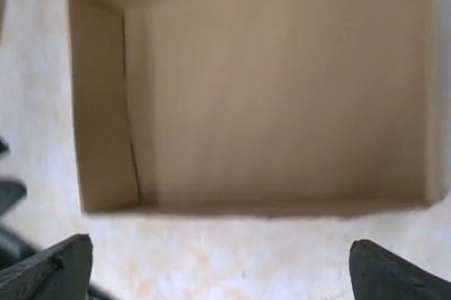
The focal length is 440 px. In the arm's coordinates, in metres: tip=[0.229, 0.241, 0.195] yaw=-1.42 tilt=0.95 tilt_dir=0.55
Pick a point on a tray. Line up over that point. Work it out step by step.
Tray: at (272, 91)
Spot straight below the gripper: (342, 218)
Offset right in the image ≈ -0.052 m
Offset up in the image ≈ 0.094 m
Image right, in the arm's axes = (cos(yaw), sin(yaw)) = (cos(-1.42), sin(-1.42)) = (0.150, -0.989)
Image up, in the arm's axes = (-sin(yaw), cos(yaw)) = (0.989, 0.150)
Move = offset right * image right + offset up * image up = -0.052 * (0.150, -0.989) + 0.094 * (0.989, 0.150) = (0.085, 0.066) m
New position = tip + move = (0.229, 0.241) + (0.085, 0.066) = (0.314, 0.307) m
Length of the move = sqrt(0.085^2 + 0.066^2) = 0.108 m
Lined up before moving (within 0.02 m)? 0.108 >= 0.02, so no
